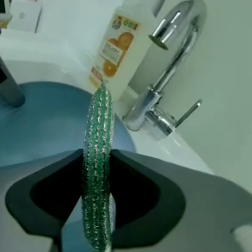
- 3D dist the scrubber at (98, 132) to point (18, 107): 5.9 in.
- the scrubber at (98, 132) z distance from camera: 4.1 in.
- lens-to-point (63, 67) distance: 13.6 in.
